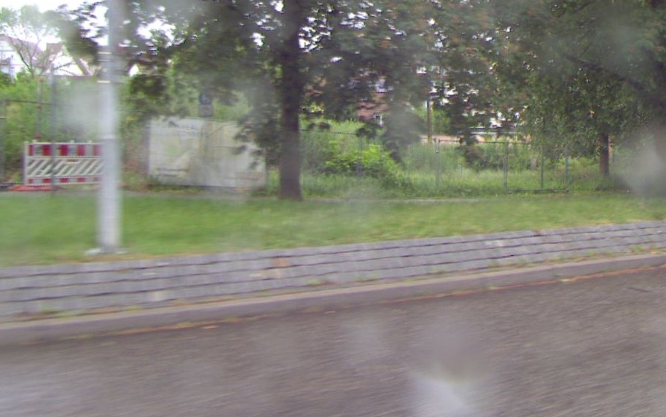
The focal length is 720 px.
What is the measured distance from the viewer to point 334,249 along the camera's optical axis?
23.1 feet

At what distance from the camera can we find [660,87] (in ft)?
49.5

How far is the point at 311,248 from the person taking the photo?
6.95 metres

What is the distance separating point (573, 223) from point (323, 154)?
1714 centimetres

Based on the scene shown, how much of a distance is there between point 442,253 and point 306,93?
5329 millimetres

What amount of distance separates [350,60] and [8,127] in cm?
1157

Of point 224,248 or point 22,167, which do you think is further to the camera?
point 22,167

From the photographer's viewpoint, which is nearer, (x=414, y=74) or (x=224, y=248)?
(x=224, y=248)

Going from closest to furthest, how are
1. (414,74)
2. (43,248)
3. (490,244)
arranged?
(43,248) < (490,244) < (414,74)

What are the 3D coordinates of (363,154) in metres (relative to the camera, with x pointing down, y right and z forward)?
(-1.80, 1.10, 24.99)

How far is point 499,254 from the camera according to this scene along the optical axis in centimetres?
765

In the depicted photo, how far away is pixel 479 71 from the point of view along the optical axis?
11038 millimetres

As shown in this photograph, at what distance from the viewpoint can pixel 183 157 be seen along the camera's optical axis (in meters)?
19.5

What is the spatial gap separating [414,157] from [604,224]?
2891 centimetres

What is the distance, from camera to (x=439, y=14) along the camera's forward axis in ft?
36.1

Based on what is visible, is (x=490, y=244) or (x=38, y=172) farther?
(x=38, y=172)

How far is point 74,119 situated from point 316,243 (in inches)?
592

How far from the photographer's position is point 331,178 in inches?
884

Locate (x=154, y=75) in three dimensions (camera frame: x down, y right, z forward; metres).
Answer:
(-2.08, -2.89, 11.70)

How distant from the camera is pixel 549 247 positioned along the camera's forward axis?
809cm

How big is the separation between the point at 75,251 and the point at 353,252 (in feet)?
8.09

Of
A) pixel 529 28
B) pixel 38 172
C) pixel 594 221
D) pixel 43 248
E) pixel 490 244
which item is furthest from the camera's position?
pixel 38 172

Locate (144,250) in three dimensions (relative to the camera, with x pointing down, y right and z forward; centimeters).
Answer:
(33, -163, 644)
